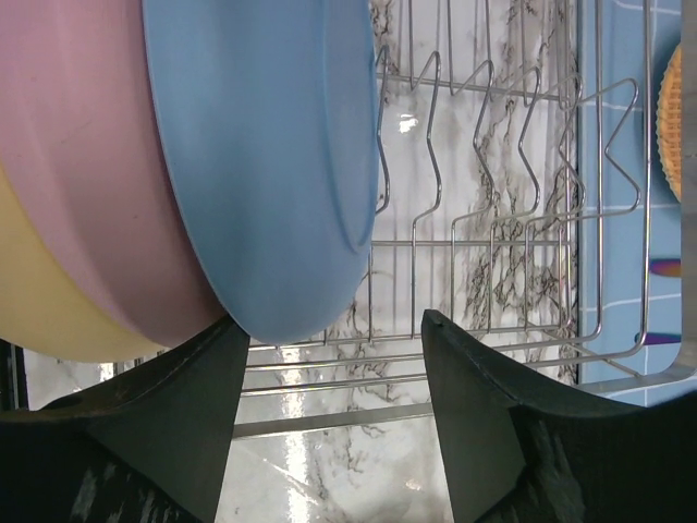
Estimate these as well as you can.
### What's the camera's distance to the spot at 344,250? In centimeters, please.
14.5 cm

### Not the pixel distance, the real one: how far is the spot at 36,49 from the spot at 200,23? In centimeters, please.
3.4 cm

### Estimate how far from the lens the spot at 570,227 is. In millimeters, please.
348 mm

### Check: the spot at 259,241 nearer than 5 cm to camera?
no

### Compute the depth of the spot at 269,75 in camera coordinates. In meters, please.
0.104 m

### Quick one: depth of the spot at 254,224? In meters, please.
0.115 m

